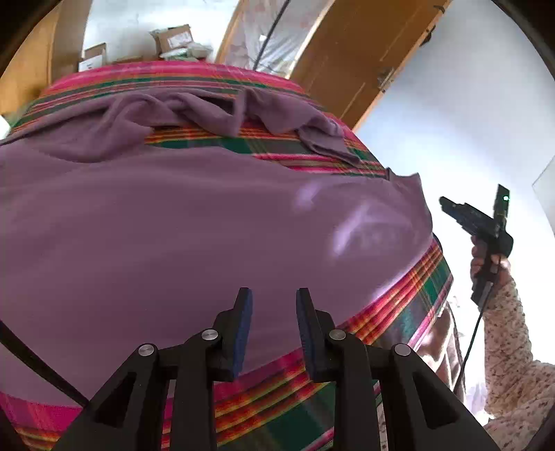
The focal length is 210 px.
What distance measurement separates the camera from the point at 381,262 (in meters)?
0.233

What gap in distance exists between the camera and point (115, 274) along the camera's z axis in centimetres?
11.7

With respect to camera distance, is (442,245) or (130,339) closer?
(130,339)

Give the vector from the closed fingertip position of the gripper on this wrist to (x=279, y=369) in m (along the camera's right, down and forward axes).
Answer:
(0.002, 0.060, 0.004)

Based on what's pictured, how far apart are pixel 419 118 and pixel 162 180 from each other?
5.196 ft

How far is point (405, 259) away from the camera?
25.7 cm

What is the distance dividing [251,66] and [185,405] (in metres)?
2.121

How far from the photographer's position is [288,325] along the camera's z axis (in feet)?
0.511

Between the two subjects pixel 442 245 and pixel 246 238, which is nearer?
pixel 246 238

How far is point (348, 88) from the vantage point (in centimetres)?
115.8

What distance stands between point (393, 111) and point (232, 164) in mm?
1568

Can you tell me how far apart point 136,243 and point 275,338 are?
12.5 cm

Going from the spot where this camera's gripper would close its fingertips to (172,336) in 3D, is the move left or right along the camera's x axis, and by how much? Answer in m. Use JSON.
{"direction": "left", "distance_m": 0.067}

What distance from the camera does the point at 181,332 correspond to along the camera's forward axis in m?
0.121

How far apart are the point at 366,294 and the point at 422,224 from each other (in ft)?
0.798

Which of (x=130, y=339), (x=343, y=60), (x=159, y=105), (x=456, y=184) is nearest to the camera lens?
(x=130, y=339)

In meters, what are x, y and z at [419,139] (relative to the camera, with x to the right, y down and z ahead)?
(0.967, -0.672, 1.106)

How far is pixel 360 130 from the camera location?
1.464m

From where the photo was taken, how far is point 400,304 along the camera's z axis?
0.717 feet

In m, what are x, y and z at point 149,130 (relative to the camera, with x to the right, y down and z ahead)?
(-0.134, -0.115, 0.176)

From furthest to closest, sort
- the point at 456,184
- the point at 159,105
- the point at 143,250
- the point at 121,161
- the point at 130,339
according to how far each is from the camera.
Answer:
the point at 456,184 > the point at 159,105 > the point at 121,161 > the point at 143,250 > the point at 130,339

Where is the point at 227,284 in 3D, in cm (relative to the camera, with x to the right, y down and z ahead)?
(-3.6, 3.3, 15.0)

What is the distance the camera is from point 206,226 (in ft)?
0.543

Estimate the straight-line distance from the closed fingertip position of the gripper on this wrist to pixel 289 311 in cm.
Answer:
4.0

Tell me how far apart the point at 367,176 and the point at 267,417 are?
1.260 feet

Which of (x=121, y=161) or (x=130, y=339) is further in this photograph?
(x=121, y=161)

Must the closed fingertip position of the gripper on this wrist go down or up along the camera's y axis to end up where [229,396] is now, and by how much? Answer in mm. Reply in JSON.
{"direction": "down", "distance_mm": 69}
